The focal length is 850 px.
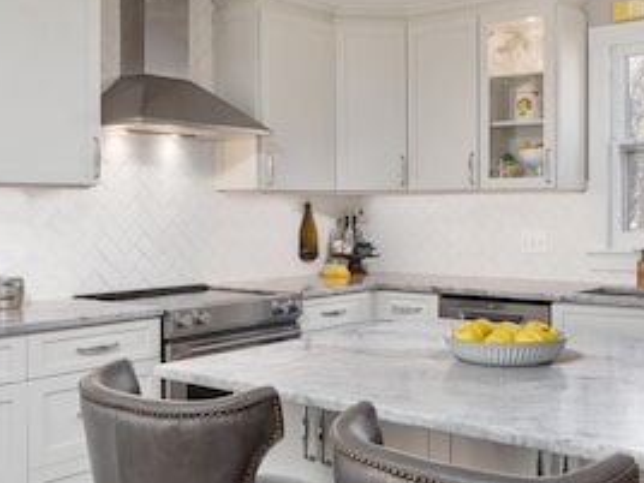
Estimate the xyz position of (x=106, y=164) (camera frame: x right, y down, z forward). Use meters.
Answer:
(-1.04, -0.38, 4.20)

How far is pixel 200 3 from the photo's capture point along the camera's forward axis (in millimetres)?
4651

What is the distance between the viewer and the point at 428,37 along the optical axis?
16.0 ft

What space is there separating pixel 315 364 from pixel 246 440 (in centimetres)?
64

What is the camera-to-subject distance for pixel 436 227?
17.4 feet

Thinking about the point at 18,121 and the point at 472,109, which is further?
the point at 472,109

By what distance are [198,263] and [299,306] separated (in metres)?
0.70

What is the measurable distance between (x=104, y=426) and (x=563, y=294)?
2.82 meters

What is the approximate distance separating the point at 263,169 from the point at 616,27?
6.82 ft

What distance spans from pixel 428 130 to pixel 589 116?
918 mm

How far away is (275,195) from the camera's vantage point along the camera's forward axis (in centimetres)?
508

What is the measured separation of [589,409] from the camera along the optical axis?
1.72m

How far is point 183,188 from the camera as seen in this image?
15.0 ft

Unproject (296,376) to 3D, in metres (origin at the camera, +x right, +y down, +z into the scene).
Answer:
(-0.06, 0.33, 2.12)

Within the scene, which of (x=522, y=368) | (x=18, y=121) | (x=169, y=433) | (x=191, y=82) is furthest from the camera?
(x=191, y=82)

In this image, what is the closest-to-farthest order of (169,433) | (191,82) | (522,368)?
(169,433) < (522,368) < (191,82)

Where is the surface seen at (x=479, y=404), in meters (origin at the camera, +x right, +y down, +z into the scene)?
(0.34, 0.34, 1.78)

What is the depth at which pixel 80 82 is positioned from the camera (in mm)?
3706

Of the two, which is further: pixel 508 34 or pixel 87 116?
pixel 508 34

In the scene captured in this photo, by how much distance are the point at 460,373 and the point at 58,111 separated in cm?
227

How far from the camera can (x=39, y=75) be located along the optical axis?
3.56 metres

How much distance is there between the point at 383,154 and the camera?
196 inches

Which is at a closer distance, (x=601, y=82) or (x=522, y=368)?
(x=522, y=368)
